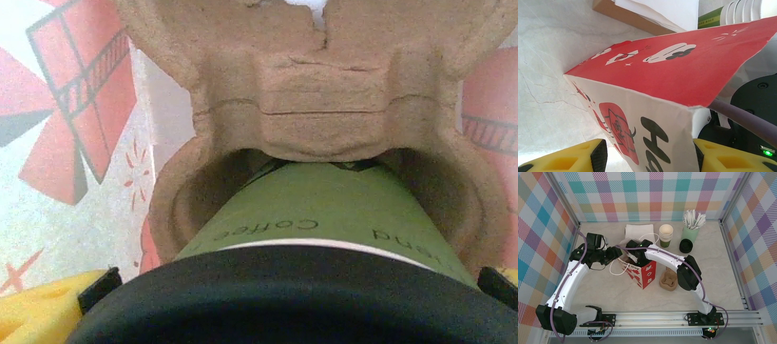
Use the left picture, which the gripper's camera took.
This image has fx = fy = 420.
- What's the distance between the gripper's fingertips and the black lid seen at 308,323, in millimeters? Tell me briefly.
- Measured at the fingertips, my distance to the black lid seen at 308,323 is 43 mm.
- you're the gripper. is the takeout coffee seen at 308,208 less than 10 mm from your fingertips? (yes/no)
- No
